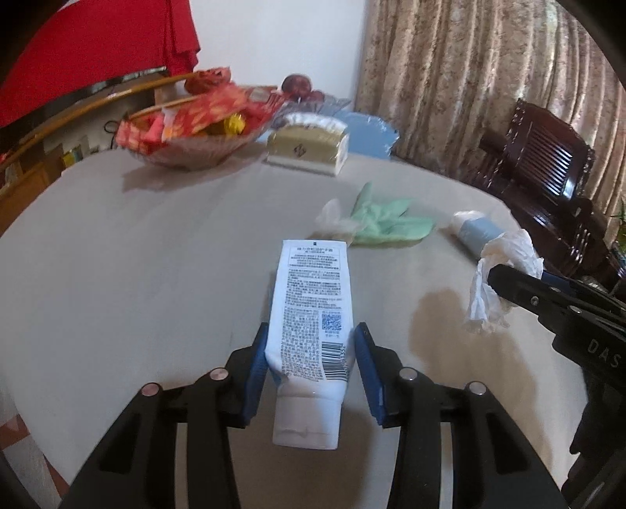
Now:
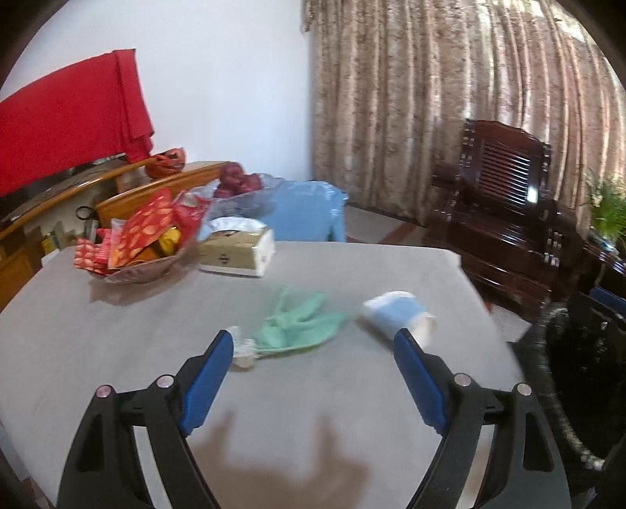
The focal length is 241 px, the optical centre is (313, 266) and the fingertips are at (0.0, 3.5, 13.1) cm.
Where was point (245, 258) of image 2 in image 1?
[325, 152]
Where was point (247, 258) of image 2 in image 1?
[327, 153]
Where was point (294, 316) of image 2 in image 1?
[387, 211]
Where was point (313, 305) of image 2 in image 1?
[403, 205]
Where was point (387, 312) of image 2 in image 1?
[478, 224]
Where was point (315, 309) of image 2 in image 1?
[402, 210]
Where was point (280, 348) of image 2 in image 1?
[379, 235]
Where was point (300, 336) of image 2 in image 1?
[396, 229]
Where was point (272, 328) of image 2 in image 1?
[368, 216]
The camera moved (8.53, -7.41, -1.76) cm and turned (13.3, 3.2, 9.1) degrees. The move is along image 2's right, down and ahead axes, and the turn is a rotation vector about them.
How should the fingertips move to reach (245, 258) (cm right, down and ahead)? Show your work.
Match in image 1: (325, 152)
Lens distortion: small
Without the rotation = (325, 152) rotated by (-13.3, -3.2, -9.1) degrees = (299, 215)
Disparity in x = 299 - 245 = 54 px
Pixels from centre = 299 - 313 = -14 px
Depth = (focal length * move right - pixels from centre * move ahead) / disparity = (241 * 8.53 - (-14) * (-1.76)) / 54 = (2055.73 - 24.64) / 54 = 2031.09 / 54 = 37.6 cm
Right of the camera ≈ -10.9 cm
Down from the camera ≈ -1.4 cm
From the fingertips = (right, down, depth) - fingertips = (-10.9, -1.4, 37.6) - (0.0, 3.5, 13.1) = (-10.9, -4.9, 24.5) cm
Would the fingertips close on that exact spot? no
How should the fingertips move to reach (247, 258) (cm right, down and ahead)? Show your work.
Match in image 1: (327, 153)
Lens distortion: small
Without the rotation = (327, 153) rotated by (-13.3, -3.2, -9.1) degrees = (301, 216)
Disparity in x = 301 - 247 = 54 px
Pixels from centre = 301 - 313 = -12 px
Depth = (focal length * move right - pixels from centre * move ahead) / disparity = (241 * 8.53 - (-12) * (-1.76)) / 54 = (2055.73 - 21.12) / 54 = 2034.61 / 54 = 37.7 cm
Right of the camera ≈ -10.7 cm
Down from the camera ≈ -1.3 cm
From the fingertips = (right, down, depth) - fingertips = (-10.7, -1.3, 37.7) - (0.0, 3.5, 13.1) = (-10.7, -4.8, 24.6) cm
Would the fingertips close on that exact spot? no
